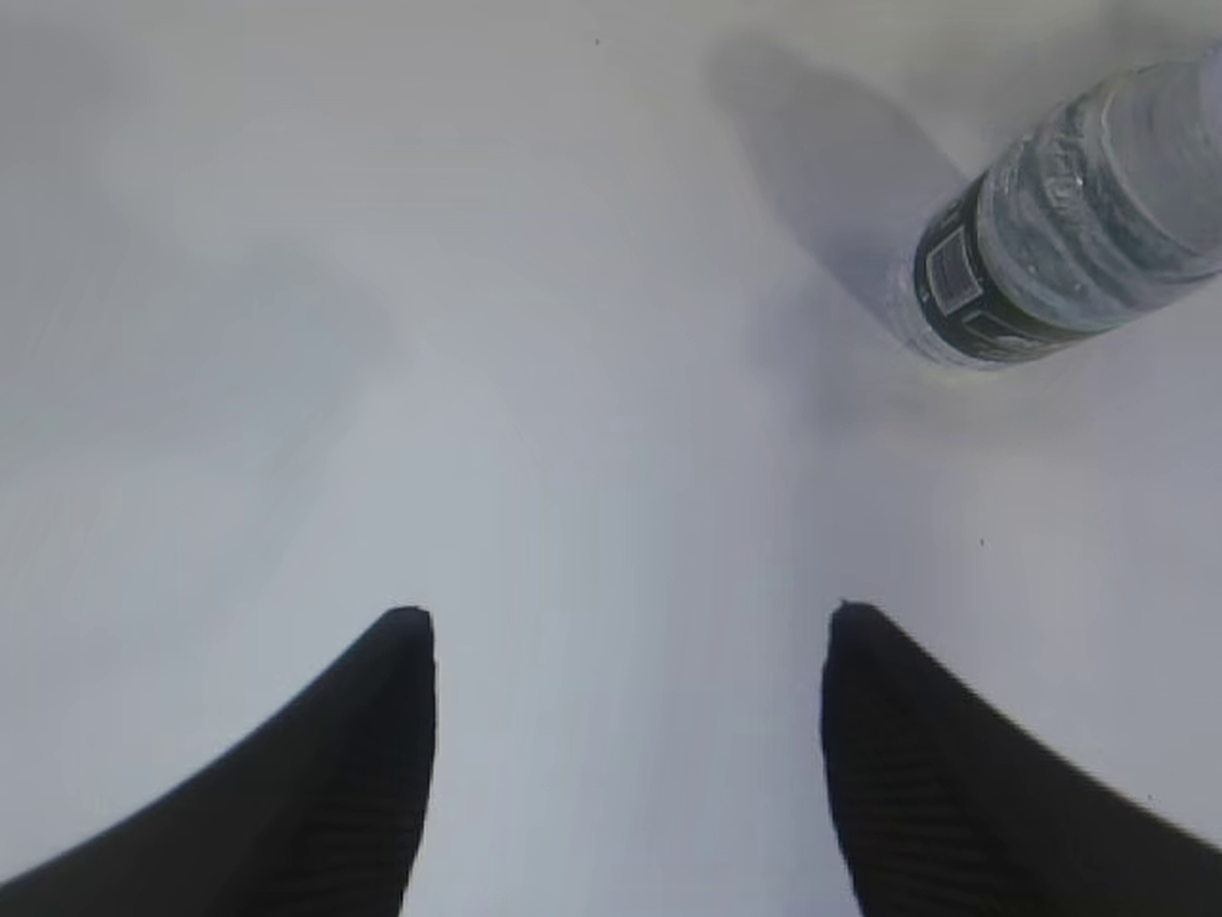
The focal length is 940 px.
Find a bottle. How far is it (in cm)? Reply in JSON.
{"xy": [1089, 228], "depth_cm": 22.7}
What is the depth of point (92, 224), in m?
0.338
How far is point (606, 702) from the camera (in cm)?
32.4
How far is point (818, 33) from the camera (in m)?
0.352
